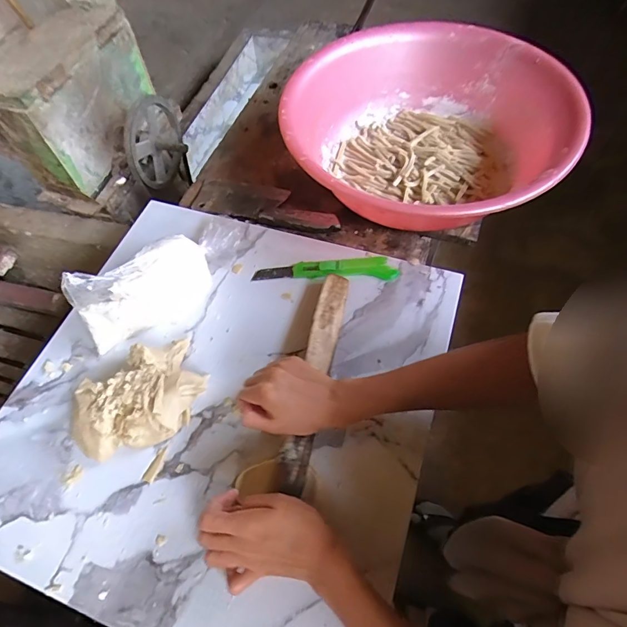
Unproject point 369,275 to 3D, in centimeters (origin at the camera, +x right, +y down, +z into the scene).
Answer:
(7.7, -5.2, 55.1)

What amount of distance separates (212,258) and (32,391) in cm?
28.0

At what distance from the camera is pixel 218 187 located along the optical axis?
0.667m

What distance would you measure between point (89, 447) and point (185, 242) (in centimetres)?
26.8

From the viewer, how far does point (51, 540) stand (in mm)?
420

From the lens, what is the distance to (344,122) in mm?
692

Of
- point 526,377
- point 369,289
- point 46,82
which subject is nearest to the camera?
point 526,377

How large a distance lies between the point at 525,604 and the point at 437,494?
891 millimetres

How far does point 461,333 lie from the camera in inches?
64.49

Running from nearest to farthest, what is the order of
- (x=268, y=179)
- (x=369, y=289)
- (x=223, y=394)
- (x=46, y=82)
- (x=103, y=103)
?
(x=223, y=394) → (x=369, y=289) → (x=268, y=179) → (x=46, y=82) → (x=103, y=103)

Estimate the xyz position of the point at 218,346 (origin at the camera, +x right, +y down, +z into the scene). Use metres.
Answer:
(-0.122, 0.042, 0.517)

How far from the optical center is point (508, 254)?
1.533m

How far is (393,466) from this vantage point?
0.436 meters

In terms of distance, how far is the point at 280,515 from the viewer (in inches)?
14.25

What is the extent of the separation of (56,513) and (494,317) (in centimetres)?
163.8

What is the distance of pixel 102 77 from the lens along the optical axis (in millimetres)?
871

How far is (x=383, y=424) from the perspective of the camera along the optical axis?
0.452 m

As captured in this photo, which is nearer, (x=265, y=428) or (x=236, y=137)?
(x=265, y=428)

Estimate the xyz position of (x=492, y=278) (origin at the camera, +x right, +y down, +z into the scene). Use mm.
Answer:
(704, -139, 1583)

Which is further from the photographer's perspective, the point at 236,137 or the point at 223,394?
the point at 236,137

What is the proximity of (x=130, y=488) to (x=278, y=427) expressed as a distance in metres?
0.186

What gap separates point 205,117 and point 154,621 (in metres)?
1.895

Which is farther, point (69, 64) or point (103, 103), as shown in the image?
point (103, 103)
